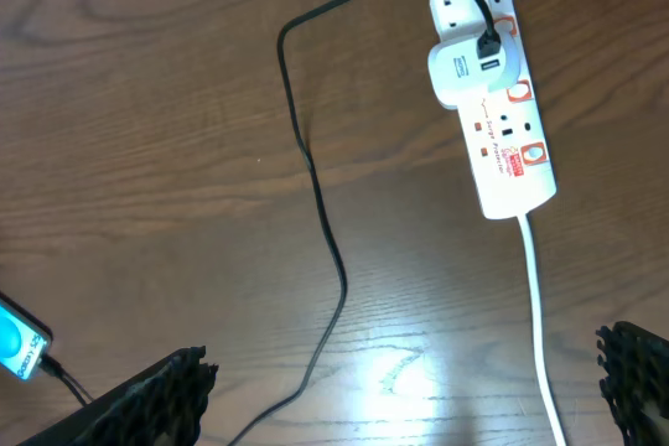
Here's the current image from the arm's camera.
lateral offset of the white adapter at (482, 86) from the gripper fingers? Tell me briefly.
2.8 in right or so.
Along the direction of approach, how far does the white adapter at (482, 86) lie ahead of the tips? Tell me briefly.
9.9 in forward.
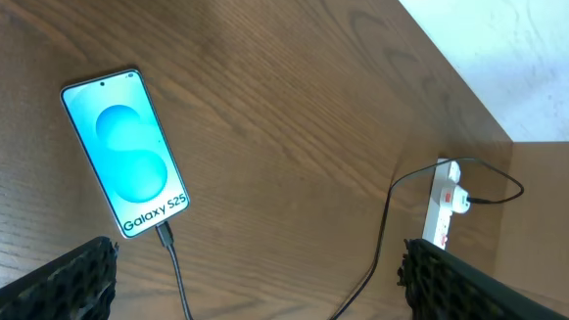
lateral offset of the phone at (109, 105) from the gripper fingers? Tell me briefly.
5.2 in left or so.
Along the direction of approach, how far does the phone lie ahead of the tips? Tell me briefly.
7.7 in forward.
